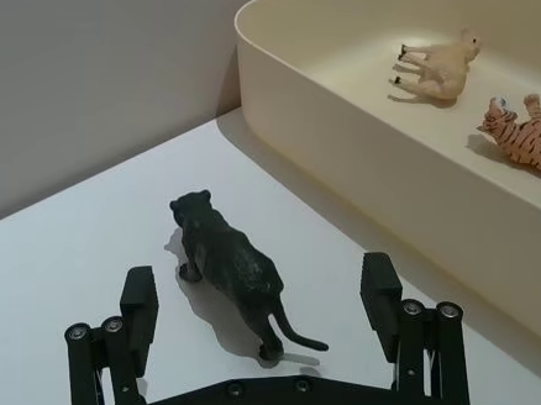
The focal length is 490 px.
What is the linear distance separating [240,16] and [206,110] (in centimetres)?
7.4

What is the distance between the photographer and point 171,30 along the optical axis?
0.287 m

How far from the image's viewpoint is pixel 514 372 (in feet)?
0.786

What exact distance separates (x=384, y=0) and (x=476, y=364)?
302 millimetres

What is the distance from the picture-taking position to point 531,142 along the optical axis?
1.066 feet

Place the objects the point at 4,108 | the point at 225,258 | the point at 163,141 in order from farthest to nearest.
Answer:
the point at 163,141
the point at 4,108
the point at 225,258

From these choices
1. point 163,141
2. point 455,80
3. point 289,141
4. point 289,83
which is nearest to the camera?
point 289,83

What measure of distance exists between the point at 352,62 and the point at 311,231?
0.191m

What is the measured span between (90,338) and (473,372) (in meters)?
0.178

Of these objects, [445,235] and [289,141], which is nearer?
[445,235]

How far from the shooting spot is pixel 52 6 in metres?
0.225

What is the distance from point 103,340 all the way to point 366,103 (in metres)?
0.290

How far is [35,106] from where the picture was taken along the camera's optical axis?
25.0 cm

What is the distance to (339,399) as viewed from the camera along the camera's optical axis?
0.118 meters

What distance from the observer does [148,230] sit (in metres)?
0.284

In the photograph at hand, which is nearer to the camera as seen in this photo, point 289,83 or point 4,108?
point 4,108

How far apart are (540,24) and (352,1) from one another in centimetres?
14.7

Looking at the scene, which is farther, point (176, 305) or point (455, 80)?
point (455, 80)

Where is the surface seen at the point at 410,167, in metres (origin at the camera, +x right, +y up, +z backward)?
(0.067, 0.017, -0.241)

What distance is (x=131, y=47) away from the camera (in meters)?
0.274

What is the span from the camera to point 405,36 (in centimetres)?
44.3

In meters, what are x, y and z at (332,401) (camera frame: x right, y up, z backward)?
(0.014, -0.047, -0.118)

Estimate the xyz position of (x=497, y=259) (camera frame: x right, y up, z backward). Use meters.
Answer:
(0.105, -0.026, -0.235)
